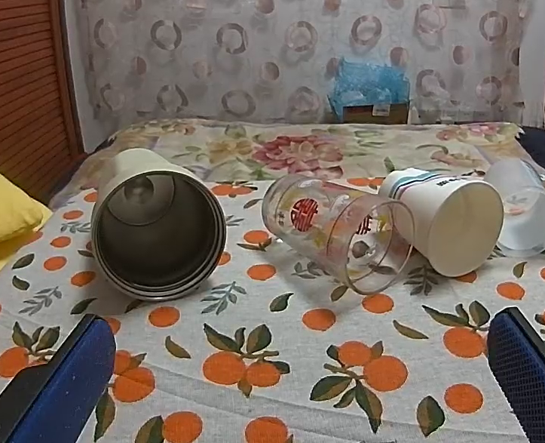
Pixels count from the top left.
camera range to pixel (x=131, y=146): 1.3 meters.
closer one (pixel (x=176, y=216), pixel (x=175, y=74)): Pixel (x=176, y=216).
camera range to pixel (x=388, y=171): 1.2 meters.
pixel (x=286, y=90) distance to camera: 2.2 meters.
